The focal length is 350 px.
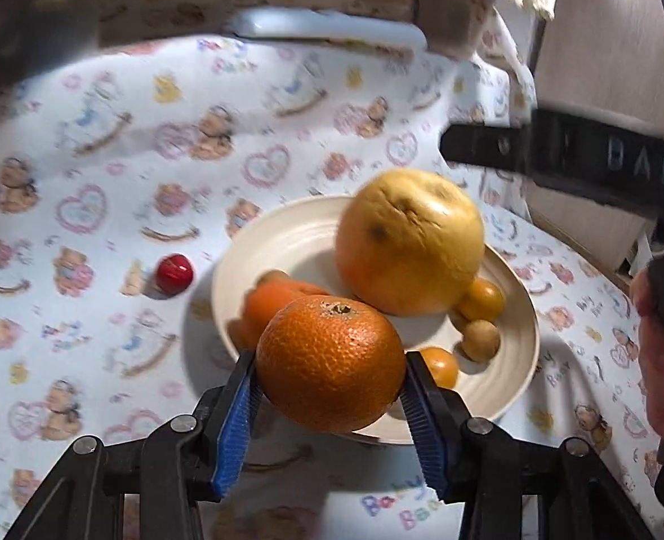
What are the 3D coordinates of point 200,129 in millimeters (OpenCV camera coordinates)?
(-81, -87, 190)

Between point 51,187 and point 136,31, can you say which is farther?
point 136,31

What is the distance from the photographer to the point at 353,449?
14.7 centimetres

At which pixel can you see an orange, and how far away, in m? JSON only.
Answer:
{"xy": [330, 363], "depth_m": 0.093}

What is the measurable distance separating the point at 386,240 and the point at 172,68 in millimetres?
154

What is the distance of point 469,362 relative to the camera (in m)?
0.187

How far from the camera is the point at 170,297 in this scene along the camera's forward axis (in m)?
0.202

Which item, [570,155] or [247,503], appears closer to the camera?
[570,155]

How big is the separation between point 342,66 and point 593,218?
0.330 m

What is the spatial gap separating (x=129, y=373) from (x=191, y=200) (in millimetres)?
120

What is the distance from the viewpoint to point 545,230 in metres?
0.380

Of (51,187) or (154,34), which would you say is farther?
(154,34)

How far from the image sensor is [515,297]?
21.0cm

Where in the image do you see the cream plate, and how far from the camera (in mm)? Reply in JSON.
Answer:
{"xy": [518, 349], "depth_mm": 181}

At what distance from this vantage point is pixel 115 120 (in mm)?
154

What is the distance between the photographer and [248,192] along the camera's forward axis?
0.790 ft

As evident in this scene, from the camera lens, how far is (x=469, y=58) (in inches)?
11.40

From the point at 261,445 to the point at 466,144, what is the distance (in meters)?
0.156

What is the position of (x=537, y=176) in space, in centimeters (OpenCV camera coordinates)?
(5.4, -2.4, 7.7)
